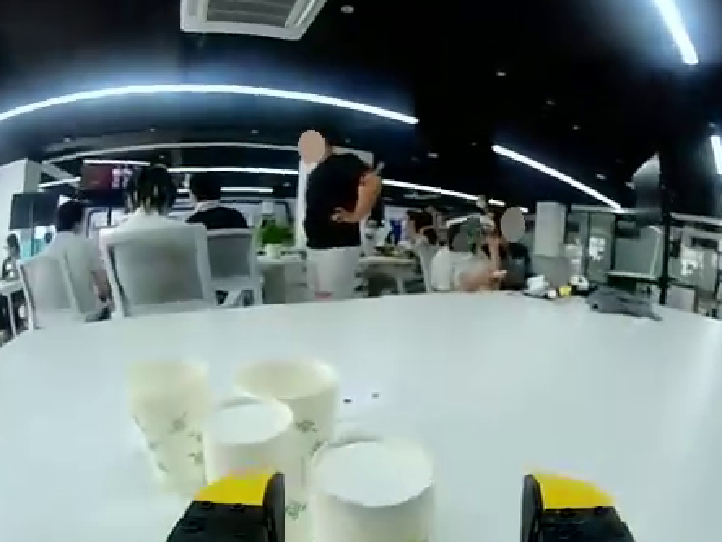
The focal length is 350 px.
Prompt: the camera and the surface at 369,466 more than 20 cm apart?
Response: No

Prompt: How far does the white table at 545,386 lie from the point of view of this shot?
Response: It's about 39.2 cm away.

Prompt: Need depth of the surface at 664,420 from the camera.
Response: About 25.7 cm.

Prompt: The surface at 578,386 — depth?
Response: It's roughly 38.2 cm from the lens.

